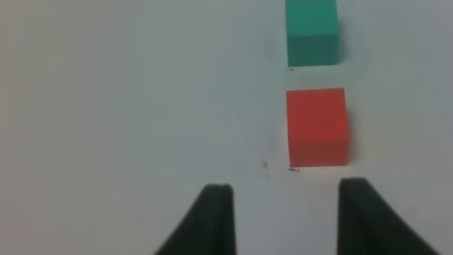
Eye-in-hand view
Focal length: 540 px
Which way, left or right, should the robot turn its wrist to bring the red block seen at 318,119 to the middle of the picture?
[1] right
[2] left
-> 1
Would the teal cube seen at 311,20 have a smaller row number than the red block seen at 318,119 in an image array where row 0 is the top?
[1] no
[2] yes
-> 2
